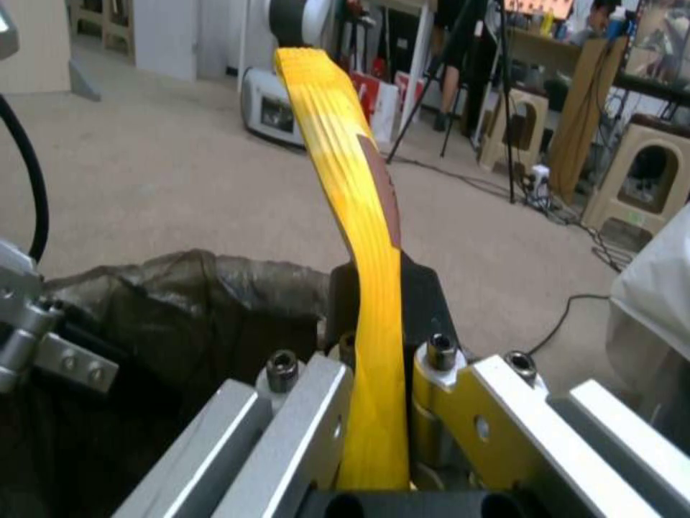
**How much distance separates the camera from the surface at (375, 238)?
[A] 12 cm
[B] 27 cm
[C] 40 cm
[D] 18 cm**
[A] 12 cm

